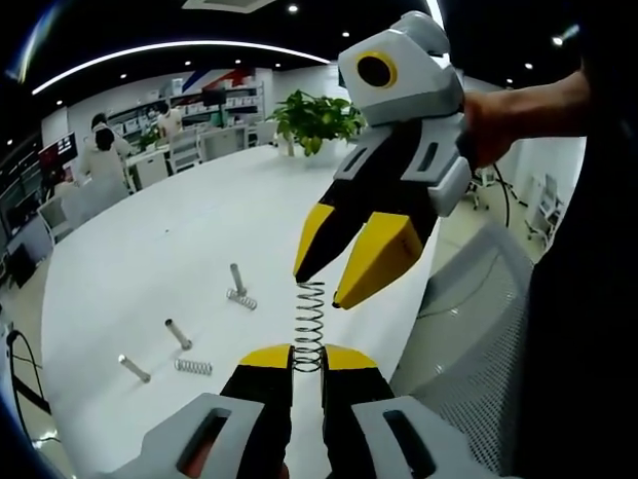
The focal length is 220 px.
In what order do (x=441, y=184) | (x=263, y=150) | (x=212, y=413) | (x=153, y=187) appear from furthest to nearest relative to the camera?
1. (x=263, y=150)
2. (x=153, y=187)
3. (x=441, y=184)
4. (x=212, y=413)

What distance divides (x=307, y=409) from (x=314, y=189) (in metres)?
0.592

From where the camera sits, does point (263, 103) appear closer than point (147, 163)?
No

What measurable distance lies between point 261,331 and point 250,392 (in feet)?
0.742

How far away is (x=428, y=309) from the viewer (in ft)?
0.991

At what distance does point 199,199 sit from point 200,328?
503 mm

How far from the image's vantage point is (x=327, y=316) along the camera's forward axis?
0.291m

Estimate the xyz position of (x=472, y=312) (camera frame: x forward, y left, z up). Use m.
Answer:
(0.221, -0.203, -0.094)

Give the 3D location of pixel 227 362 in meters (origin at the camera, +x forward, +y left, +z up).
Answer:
(0.222, 0.113, -0.153)

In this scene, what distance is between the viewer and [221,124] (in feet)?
11.074

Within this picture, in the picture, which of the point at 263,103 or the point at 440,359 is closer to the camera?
the point at 440,359

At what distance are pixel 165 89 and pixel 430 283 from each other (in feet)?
19.911

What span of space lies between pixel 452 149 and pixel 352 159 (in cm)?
7.1

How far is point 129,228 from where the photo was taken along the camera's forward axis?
1.605 feet

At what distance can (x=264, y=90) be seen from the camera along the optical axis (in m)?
5.544

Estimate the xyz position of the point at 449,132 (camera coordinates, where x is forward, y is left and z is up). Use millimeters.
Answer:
(97, -75, 62)

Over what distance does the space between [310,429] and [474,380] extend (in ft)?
0.586

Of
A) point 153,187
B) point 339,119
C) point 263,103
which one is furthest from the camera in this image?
point 263,103

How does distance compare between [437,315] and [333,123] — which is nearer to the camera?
[437,315]

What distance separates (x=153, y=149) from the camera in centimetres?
239.7

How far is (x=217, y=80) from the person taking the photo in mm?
4338

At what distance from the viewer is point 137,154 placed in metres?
2.438

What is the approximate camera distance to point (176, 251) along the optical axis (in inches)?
15.87
